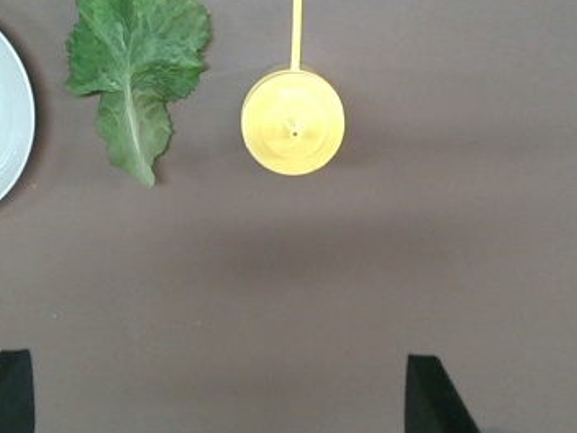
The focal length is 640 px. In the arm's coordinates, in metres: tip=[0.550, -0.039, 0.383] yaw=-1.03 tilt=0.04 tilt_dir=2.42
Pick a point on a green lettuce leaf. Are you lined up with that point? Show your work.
Green lettuce leaf: pixel (138, 38)
Going straight down, the gripper lands at: (266, 151)
Error right in the picture: about -0.103 m
Error up in the picture: about 0.096 m
Picture right, in the arm's axes = (cos(yaw), sin(yaw)) = (cos(-1.03), sin(-1.03)) = (0.515, -0.857)
Picture up, in the arm's axes = (-sin(yaw), cos(yaw)) = (0.857, 0.515)
Move = error right * picture right + error up * picture up = -0.103 * (0.515, -0.857) + 0.096 * (0.857, 0.515) = (0.029, 0.138) m
Goal = tip + move = (0.550, -0.039) + (0.029, 0.138) = (0.579, 0.099) m
Length of the move = sqrt(0.029^2 + 0.138^2) = 0.141 m
Lined up (within 0.02 m)? 0.141 >= 0.02, so no
